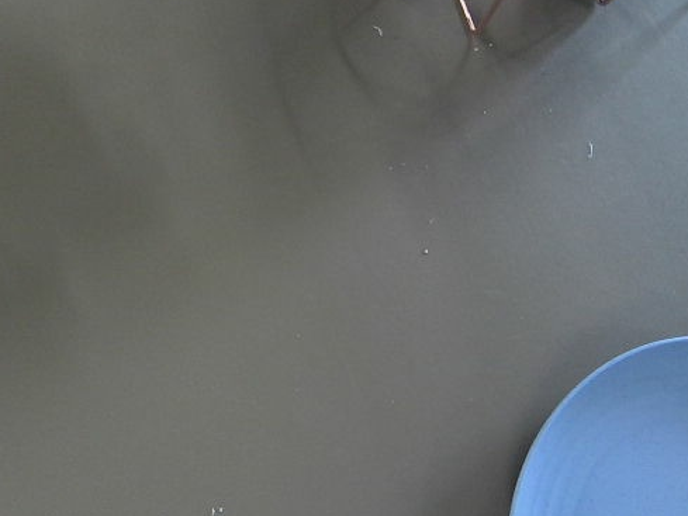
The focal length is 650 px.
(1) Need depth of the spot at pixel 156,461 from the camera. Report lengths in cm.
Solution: 33.4 cm.
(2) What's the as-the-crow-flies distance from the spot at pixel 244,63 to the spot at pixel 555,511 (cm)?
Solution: 30.3 cm.
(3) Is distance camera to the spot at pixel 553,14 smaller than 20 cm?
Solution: No.
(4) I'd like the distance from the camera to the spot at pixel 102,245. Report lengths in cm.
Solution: 35.2 cm.
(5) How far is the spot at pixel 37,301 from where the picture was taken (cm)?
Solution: 34.3 cm.
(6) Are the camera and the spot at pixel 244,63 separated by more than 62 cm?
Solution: No.
